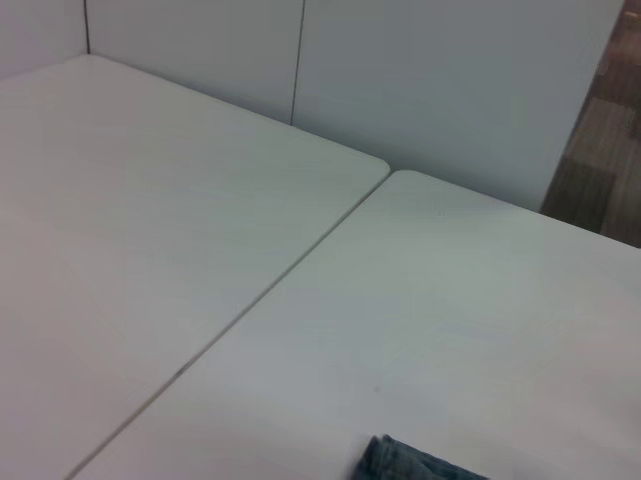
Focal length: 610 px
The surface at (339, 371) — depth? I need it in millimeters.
Maybe 526 millimeters.

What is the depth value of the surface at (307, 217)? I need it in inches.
Estimated at 28.3 inches.

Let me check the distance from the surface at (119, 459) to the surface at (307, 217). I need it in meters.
Roughly 0.361 meters.

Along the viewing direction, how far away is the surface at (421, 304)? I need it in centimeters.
It's roughly 61.1 centimeters from the lens.

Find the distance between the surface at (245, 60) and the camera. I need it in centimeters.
I'd say 91.4 centimeters.

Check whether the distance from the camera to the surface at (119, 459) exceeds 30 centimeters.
yes

